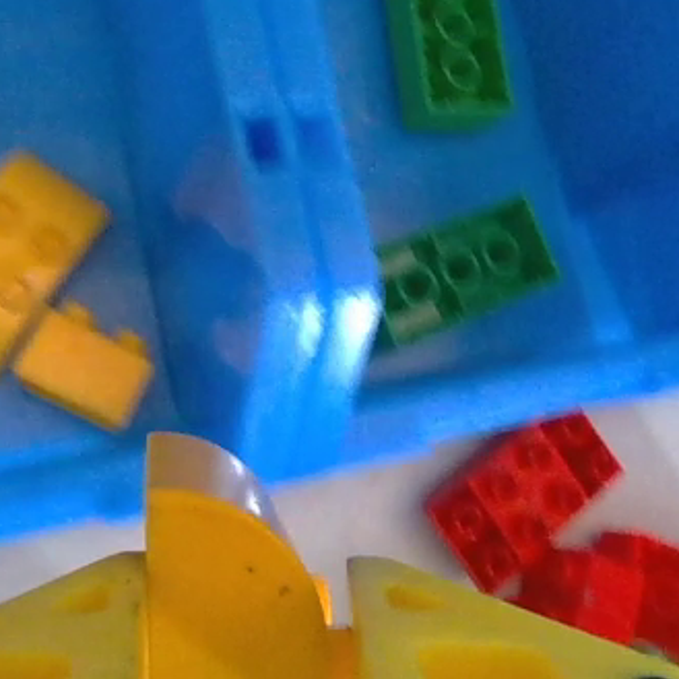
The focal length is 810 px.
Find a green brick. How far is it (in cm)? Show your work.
Location: (450, 67)
Edge pixels: (392, 39), (497, 21)
Size in pixels = √((497 − 392)² + (39 − 21)²) = 107 px
True size ≈ 3.6 cm
Depth = focal length × true size ÷ size in pixels = 810 × 3.6 ÷ 107 = 27.3 cm
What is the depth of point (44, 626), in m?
0.074
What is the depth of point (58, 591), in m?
0.081
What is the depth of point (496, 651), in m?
0.070
